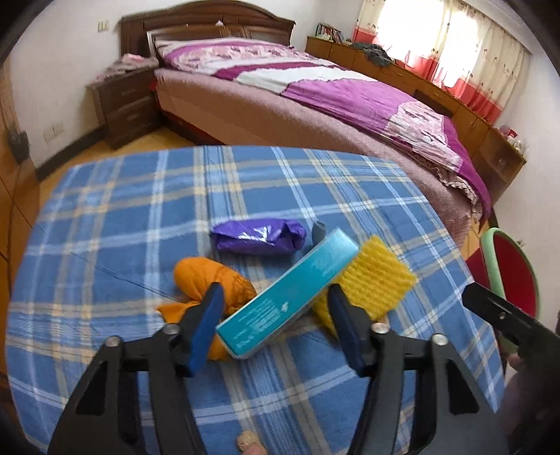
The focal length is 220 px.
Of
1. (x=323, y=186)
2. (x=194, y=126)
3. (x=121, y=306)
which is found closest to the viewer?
(x=121, y=306)

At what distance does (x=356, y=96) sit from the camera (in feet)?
2.538

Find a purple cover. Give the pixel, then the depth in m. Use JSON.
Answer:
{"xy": [333, 91], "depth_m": 0.700}

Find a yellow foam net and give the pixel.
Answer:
(371, 280)

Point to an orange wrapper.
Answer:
[210,280]

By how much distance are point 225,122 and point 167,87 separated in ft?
1.859

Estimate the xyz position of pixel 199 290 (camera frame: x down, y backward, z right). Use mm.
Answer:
(38, -129, -51)

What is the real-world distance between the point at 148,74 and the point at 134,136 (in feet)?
1.485

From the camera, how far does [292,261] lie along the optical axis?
0.179 metres

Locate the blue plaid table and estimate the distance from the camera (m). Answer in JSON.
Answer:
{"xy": [123, 224], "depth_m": 0.169}

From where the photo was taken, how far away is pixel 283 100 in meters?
0.713

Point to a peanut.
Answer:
(247, 439)

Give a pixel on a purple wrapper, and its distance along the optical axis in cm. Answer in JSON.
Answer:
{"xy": [259, 236], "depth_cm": 16.2}

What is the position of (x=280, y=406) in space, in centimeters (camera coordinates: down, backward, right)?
(11.5, -10.8, 0.2)

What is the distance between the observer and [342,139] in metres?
0.635

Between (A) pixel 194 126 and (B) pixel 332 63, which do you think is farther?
(B) pixel 332 63

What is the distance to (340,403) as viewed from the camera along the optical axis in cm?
11.1

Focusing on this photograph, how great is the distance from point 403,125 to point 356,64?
250.0 cm

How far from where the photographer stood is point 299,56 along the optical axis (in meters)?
1.536

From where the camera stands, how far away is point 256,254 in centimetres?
16.9

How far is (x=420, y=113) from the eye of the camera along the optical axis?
3.173 feet

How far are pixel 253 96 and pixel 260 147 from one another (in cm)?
63.4

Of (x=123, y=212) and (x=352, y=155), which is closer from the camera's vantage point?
(x=123, y=212)
